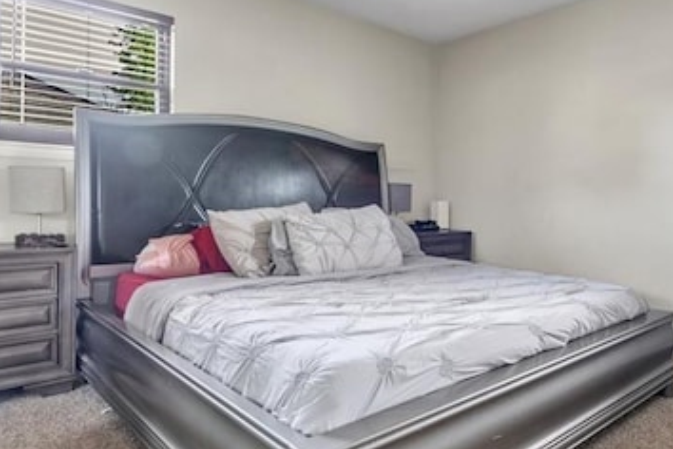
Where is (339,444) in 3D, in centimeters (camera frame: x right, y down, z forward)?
(2, 53, 128)

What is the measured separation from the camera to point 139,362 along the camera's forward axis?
223 cm

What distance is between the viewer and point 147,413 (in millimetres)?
2144

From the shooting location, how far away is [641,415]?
227 centimetres

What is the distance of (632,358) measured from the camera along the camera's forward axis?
217cm

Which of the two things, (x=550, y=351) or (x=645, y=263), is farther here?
(x=645, y=263)

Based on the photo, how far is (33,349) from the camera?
2871mm

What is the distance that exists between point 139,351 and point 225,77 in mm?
2206

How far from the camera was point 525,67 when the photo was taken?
414cm

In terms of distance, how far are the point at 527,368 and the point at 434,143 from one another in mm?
3577

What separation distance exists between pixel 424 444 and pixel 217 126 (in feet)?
8.88

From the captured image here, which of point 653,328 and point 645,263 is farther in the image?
point 645,263

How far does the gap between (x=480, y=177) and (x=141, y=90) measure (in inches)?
109

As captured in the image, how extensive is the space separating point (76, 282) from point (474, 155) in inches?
127

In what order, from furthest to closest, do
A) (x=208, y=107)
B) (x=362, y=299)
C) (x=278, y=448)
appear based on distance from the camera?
(x=208, y=107), (x=362, y=299), (x=278, y=448)

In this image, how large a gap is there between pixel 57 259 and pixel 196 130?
111 cm

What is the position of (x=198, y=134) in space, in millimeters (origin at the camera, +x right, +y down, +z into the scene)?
(-848, -582, 3524)

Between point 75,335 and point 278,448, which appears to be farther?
point 75,335

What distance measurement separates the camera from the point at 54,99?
3.30 metres

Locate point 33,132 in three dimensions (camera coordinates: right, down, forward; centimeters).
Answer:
(-165, -52, 324)

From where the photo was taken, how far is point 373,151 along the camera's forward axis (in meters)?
4.36

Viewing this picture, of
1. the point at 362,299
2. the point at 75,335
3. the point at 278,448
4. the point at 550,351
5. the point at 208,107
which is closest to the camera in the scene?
the point at 278,448

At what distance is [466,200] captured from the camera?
4.74 metres
